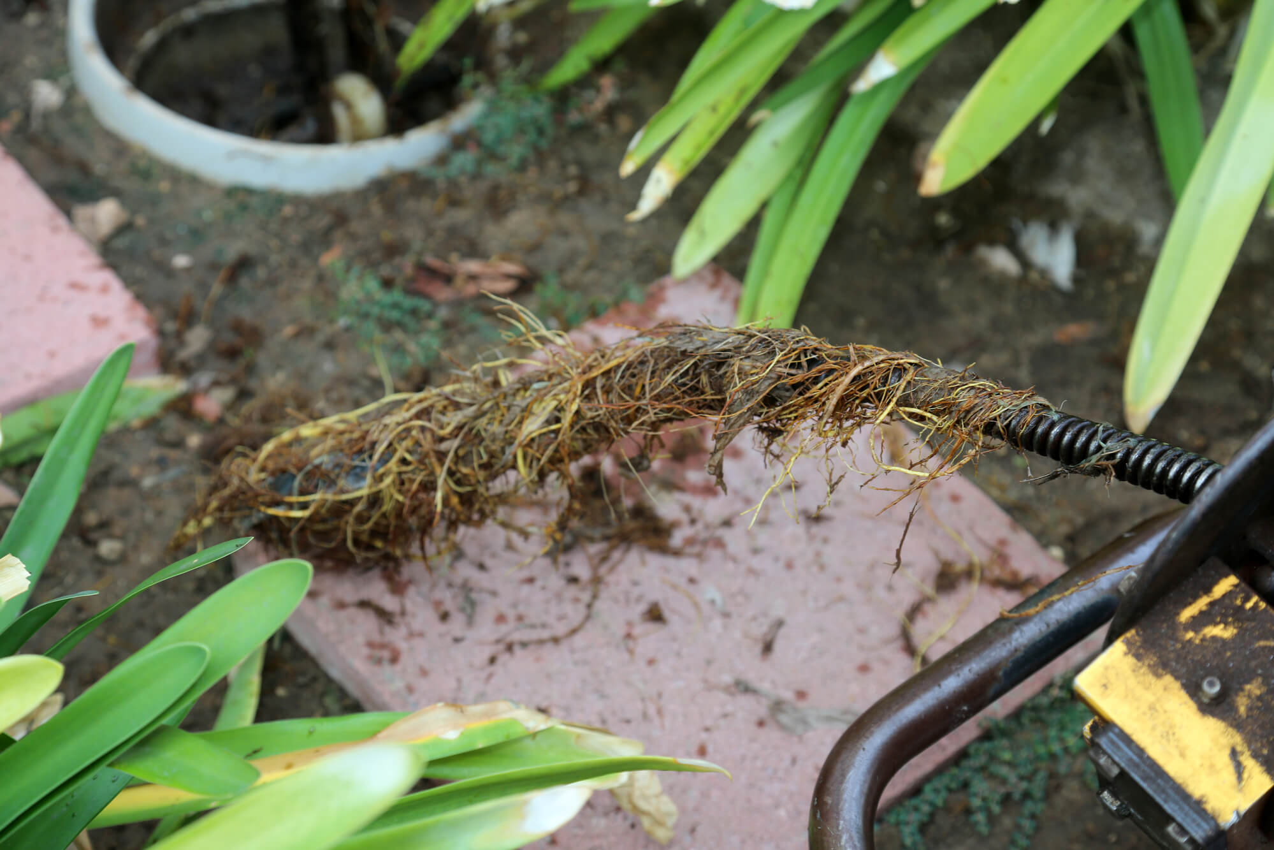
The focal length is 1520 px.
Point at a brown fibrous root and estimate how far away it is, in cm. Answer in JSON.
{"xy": [582, 417], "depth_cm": 94.3}
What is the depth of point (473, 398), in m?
1.005
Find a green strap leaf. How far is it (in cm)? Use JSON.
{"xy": [524, 785], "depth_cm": 79.4}
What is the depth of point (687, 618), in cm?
110.1
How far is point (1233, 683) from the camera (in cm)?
65.6
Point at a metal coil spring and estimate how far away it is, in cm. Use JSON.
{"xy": [1110, 451], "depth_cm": 72.0}
